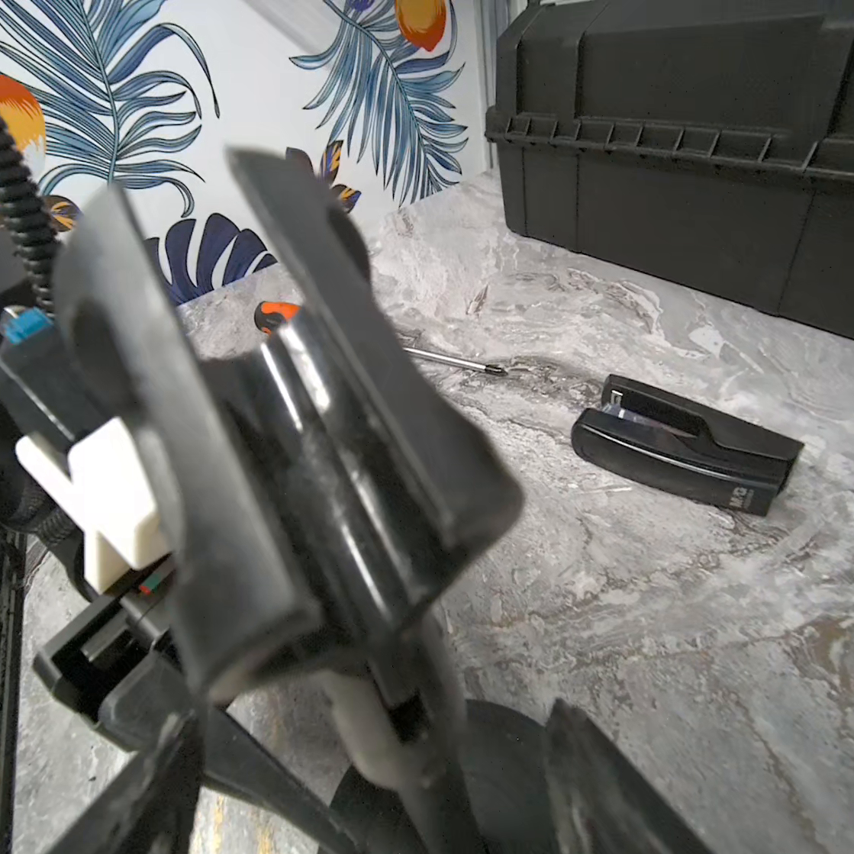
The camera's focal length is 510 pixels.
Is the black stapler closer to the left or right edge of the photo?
right
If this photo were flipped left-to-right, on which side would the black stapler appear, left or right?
left
